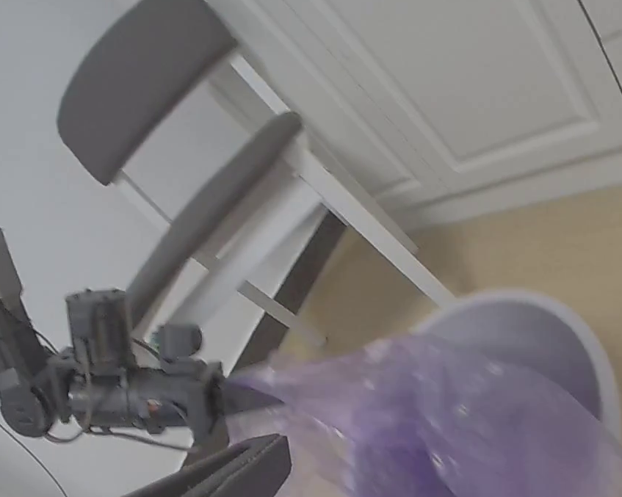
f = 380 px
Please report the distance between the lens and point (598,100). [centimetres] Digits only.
41.2
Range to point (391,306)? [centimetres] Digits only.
83.7
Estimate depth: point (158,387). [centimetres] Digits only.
33.1
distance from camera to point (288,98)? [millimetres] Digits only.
801
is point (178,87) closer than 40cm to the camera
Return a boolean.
false
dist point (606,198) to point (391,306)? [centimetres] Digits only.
50.8
